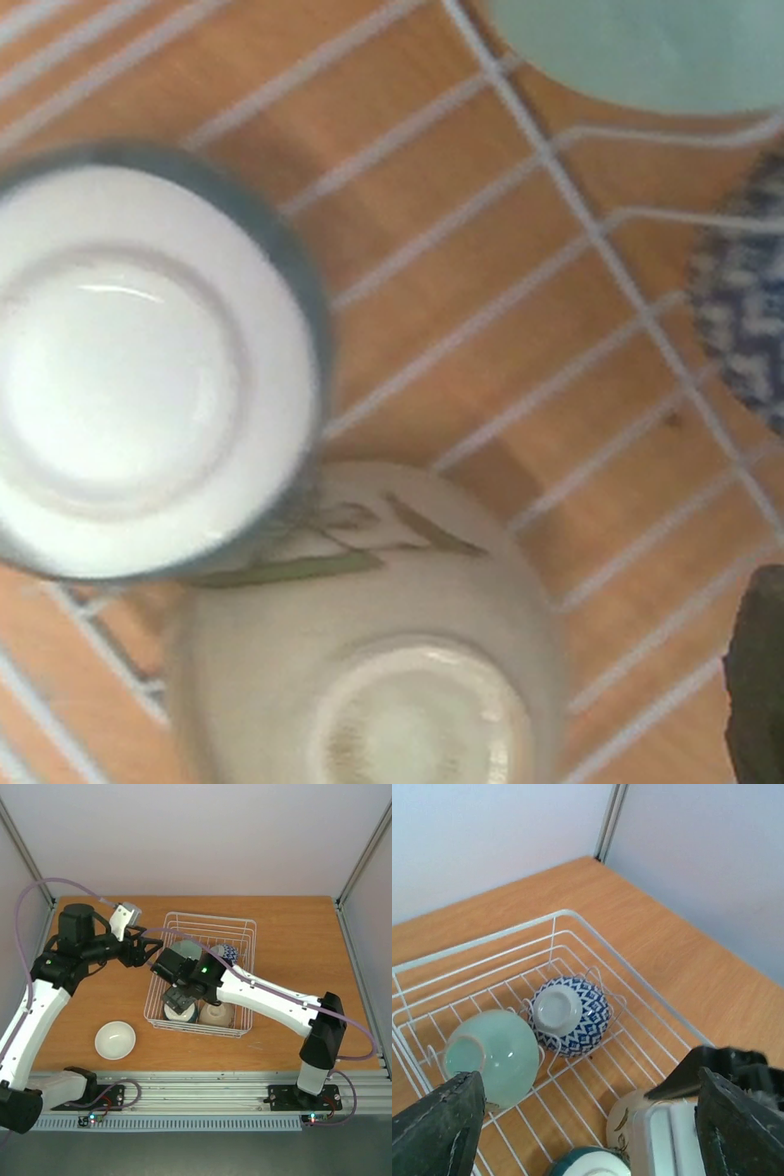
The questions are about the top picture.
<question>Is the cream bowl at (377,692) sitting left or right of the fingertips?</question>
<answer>Right</answer>
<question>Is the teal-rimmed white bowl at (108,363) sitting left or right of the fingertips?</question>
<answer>Left</answer>
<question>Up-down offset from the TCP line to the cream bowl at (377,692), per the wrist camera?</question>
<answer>Down 102 millimetres</answer>
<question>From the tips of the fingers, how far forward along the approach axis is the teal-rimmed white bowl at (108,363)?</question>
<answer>103 millimetres</answer>
